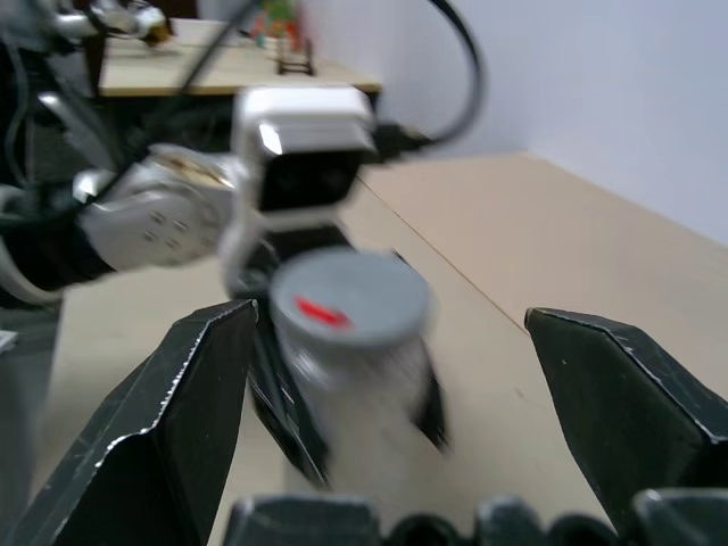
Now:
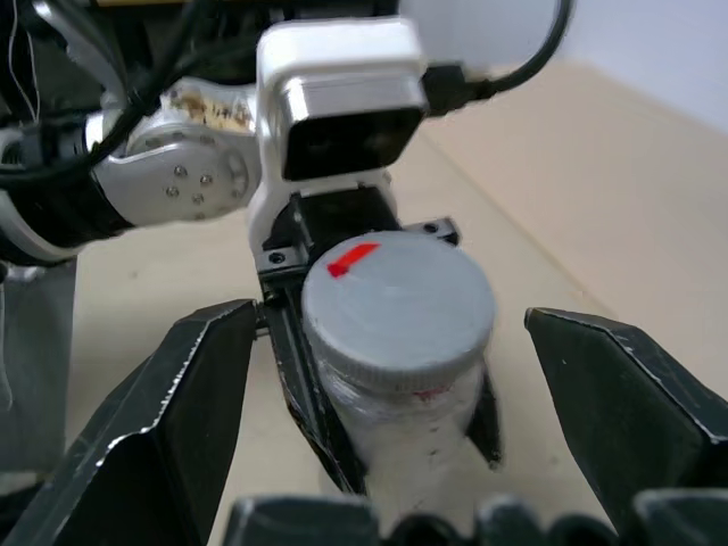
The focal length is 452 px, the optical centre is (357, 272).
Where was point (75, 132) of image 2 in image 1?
[66, 188]
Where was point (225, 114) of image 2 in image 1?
[202, 172]
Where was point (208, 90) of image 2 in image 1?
[188, 153]
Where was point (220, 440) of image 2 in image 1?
on the gripper
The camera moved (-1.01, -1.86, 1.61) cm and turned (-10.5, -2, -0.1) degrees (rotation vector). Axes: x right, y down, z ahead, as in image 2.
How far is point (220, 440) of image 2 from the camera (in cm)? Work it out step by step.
In image 1: it moves with the camera, so can't triangulate
Estimated depth ≈ 7.6 cm
